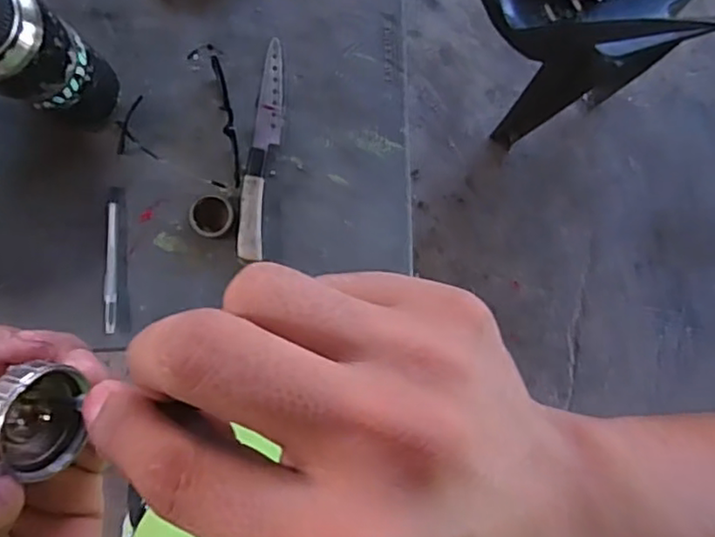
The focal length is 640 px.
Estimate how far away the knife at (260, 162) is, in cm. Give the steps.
Opposite edges: (278, 38), (244, 261)
Real size across the view ≈ 23.3 cm
Size in the image = √((278 - 244)² + (261 - 38)²) = 226 px
Distance from the camera = focal length × real size / size in the image = 640 × 23.3 / 226 = 66.0 cm
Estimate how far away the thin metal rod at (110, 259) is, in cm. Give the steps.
Opposite edges: (110, 201), (110, 334)
Real size across the view ≈ 13.5 cm
Size in the image = 334 - 201 = 133 px
Distance from the camera = focal length × real size / size in the image = 640 × 13.5 / 133 = 65.0 cm
